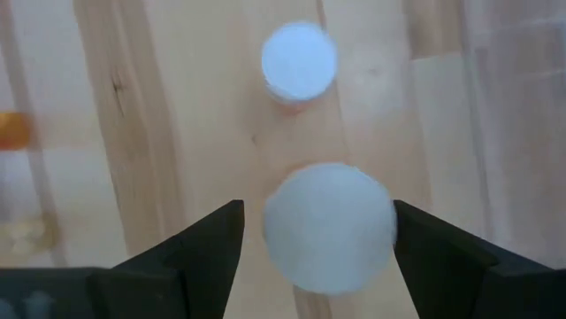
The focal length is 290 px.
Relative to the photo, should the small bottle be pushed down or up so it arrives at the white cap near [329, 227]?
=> Down
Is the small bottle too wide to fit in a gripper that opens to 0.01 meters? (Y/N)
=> Y
